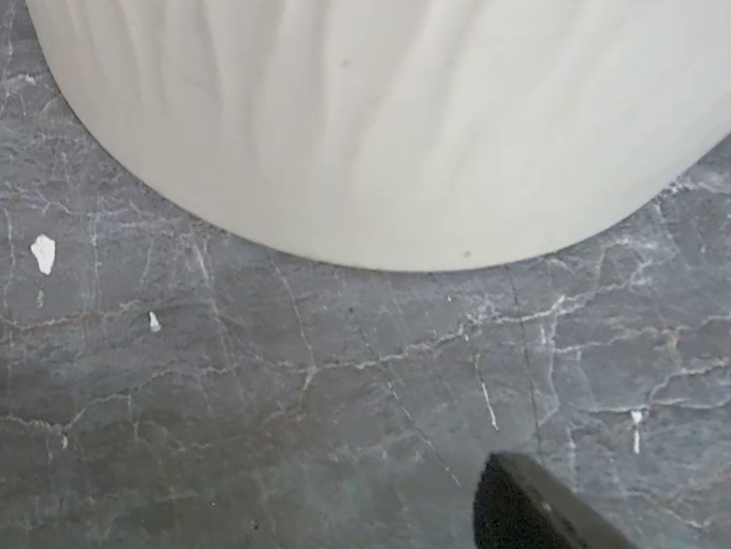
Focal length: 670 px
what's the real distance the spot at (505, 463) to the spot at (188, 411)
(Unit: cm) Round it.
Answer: It comes to 8 centimetres.
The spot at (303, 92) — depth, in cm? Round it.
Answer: The spot at (303, 92) sits about 12 centimetres away.
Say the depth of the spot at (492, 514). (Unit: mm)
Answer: It's roughly 110 millimetres from the lens.
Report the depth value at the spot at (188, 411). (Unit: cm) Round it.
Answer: The camera is 16 centimetres from the spot at (188, 411).
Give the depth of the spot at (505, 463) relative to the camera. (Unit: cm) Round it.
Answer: Looks like 11 centimetres.
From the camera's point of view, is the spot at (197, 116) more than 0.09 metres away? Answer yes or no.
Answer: Yes.
